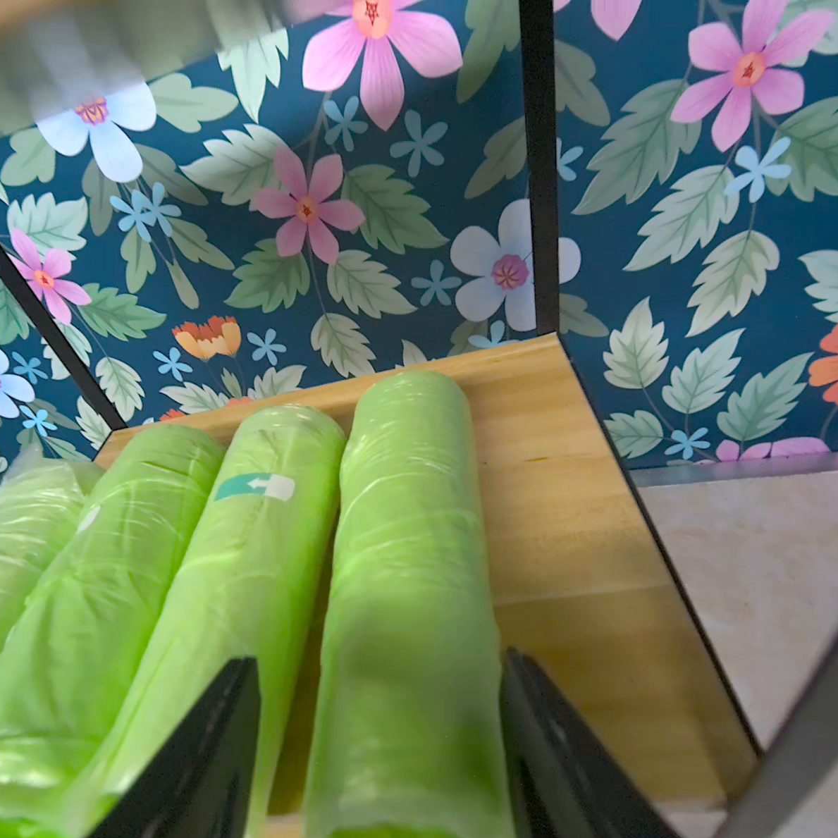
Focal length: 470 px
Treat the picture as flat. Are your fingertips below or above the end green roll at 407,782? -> above
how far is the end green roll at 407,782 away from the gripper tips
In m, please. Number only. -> 0.017
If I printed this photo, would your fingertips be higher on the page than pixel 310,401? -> no
